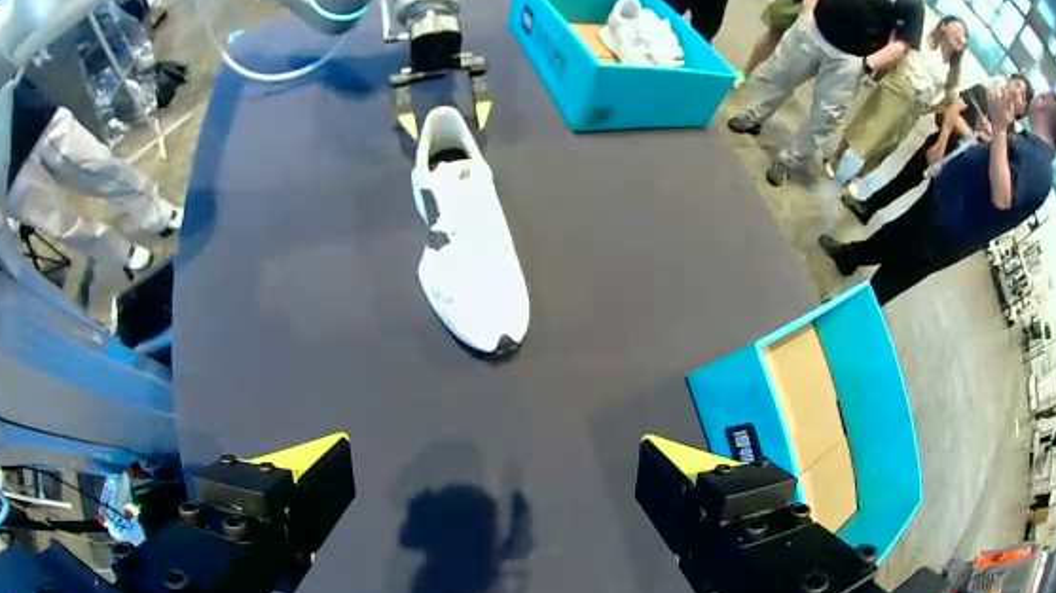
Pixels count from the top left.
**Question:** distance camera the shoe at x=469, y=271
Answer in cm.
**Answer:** 40.6 centimeters.

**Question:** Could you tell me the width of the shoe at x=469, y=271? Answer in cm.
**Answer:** 8.9 centimeters.

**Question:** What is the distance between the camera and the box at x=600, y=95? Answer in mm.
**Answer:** 529 millimeters.

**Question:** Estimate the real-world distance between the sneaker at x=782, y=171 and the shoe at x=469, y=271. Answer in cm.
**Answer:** 210.4 centimeters.

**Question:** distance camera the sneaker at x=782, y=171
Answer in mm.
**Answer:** 1669 millimeters.

